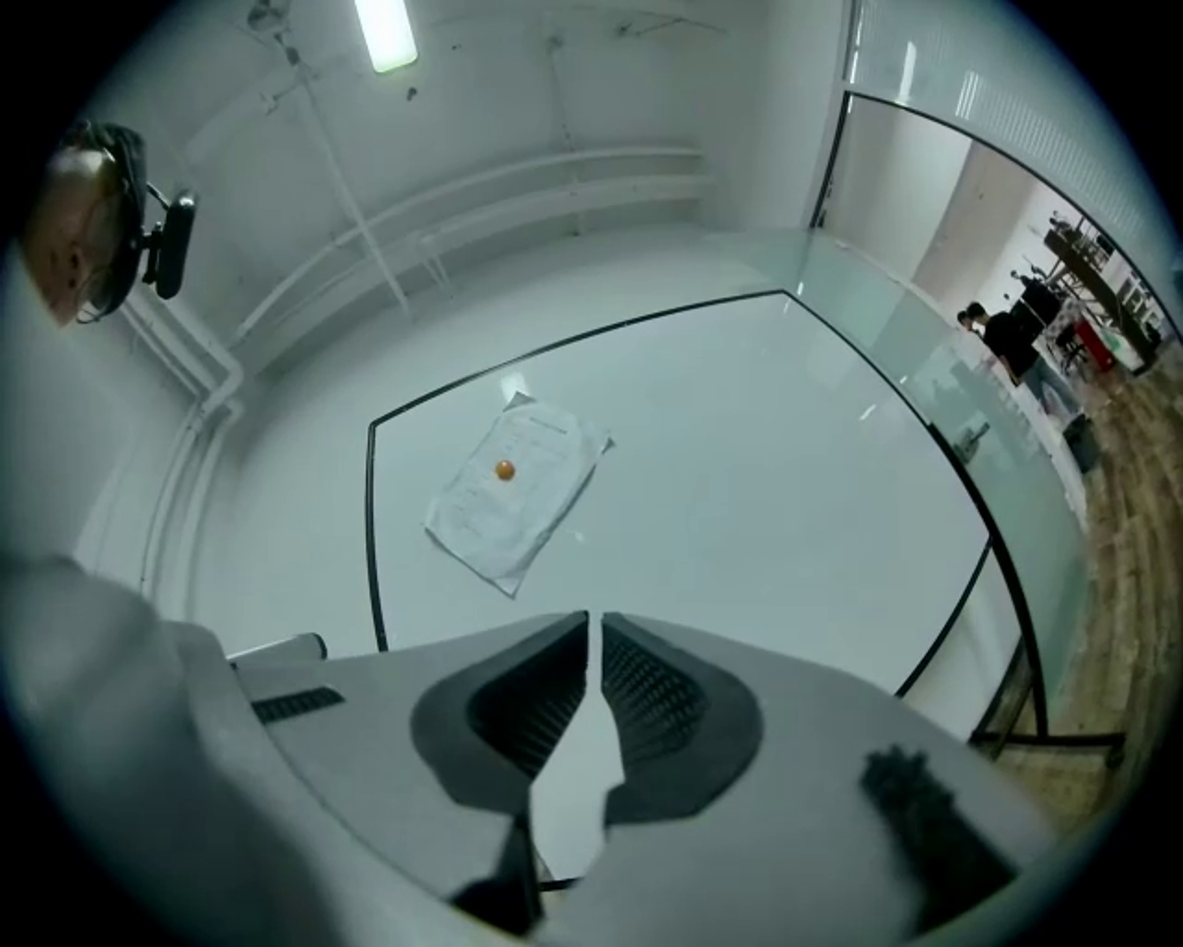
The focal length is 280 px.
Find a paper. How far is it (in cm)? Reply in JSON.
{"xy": [516, 491], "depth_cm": 42.3}
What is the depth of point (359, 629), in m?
0.335
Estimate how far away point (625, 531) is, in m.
0.383
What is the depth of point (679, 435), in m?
0.448
